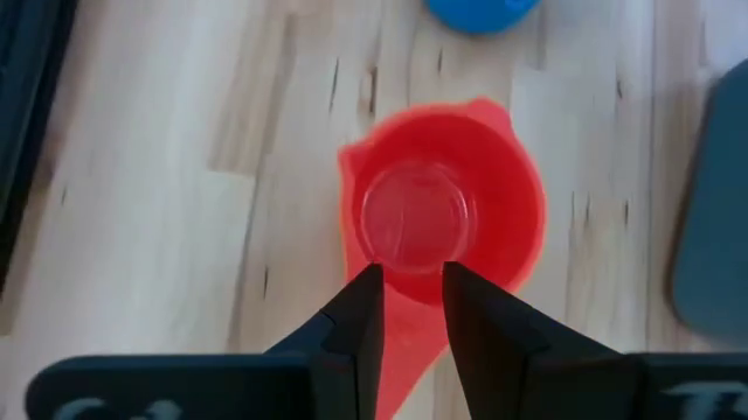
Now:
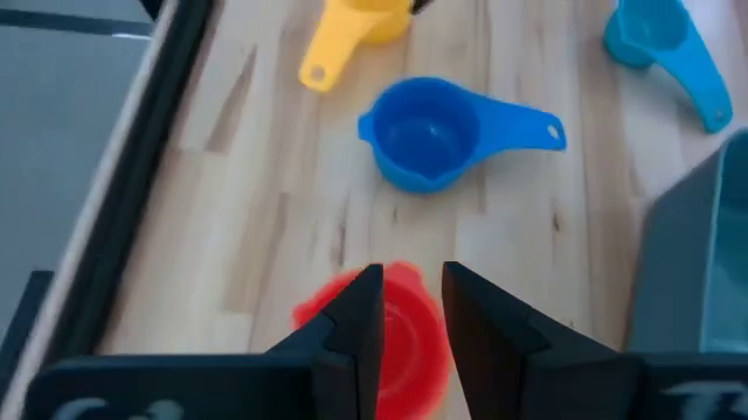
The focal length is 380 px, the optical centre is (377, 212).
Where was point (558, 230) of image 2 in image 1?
[621, 97]
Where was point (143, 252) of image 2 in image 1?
[83, 76]
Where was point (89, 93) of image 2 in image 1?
out of view
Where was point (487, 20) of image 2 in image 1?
out of view
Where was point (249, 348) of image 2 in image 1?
[254, 214]
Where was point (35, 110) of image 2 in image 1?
out of view
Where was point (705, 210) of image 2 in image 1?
out of view
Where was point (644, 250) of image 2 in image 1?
[708, 126]
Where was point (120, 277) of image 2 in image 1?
[50, 109]
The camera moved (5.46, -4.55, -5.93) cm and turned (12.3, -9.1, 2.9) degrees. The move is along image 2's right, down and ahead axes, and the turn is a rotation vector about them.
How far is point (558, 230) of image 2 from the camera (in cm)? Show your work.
In image 1: (621, 97)
Lens distortion: small
Without the rotation = (621, 97) rotated by (-12.3, 9.1, -2.9) degrees = (697, 159)
Parallax in x = 697 - 558 = 139 px
Pixels from centre = 697 - 377 = 320 px
Depth = (focal length * move right - pixels from centre * move ahead) / parallax = (380 * 5.46 - 320 * (-5.93)) / 139 = (2074.8 - (-1897.6)) / 139 = 3972.4 / 139 = 28.6 cm
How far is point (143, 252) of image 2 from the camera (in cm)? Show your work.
In image 1: (83, 76)
Lens distortion: small
Without the rotation = (83, 76) rotated by (-12.3, 9.1, -2.9) degrees = (176, 183)
Parallax in y = 183 - 252 = -69 px
Pixels from centre = 183 - 212 = -29 px
Depth = (focal length * move down - pixels from centre * move ahead) / parallax = (380 * (-4.55) - (-29) * (-5.93)) / (-69) = (-1729 - 171.97) / (-69) = -1900.97 / (-69) = 27.6 cm
